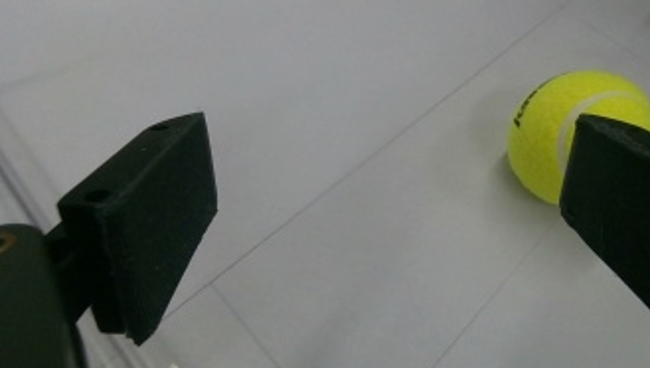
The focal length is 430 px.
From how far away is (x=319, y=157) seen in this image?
0.229 metres

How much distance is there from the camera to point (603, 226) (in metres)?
0.081

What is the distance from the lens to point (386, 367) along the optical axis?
0.586 ft

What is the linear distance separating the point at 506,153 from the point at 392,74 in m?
0.084

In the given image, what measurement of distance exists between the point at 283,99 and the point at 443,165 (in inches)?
3.83

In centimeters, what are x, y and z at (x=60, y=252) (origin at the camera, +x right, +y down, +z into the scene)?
(-4.1, 1.1, 7.1)

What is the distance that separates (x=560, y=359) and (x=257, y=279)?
0.454 ft

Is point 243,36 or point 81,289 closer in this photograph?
point 81,289

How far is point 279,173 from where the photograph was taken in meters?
0.222

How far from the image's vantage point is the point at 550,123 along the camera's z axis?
18.3 cm

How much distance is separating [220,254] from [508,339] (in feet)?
0.443

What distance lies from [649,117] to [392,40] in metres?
0.155

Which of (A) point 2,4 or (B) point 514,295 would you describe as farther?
(A) point 2,4

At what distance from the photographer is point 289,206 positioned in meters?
0.213

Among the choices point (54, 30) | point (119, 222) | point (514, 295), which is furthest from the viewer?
point (54, 30)

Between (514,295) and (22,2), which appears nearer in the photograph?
(514,295)

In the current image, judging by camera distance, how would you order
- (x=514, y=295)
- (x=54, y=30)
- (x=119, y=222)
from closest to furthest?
(x=119, y=222) < (x=514, y=295) < (x=54, y=30)

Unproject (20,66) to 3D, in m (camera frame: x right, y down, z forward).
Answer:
(-0.169, -0.066, 0.252)

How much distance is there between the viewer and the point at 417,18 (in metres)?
0.288

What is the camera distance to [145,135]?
0.290 feet

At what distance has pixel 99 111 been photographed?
23.7 cm

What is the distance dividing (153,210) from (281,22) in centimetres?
23.0

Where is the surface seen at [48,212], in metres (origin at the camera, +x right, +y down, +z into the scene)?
(-0.126, 0.013, 0.207)
